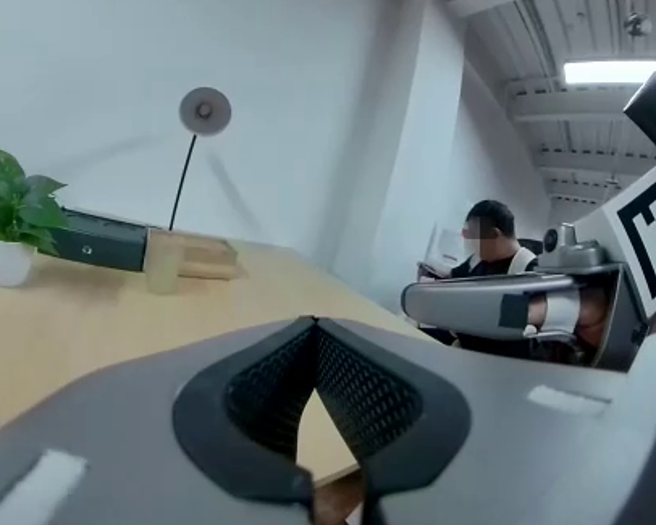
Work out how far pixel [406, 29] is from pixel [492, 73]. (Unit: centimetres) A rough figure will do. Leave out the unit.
162
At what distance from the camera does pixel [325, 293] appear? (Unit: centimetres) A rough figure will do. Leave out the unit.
76
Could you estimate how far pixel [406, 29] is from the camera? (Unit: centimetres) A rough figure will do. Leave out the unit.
108
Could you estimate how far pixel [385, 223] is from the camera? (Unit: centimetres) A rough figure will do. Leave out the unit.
124
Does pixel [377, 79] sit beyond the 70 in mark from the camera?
No
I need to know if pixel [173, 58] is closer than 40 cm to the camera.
No
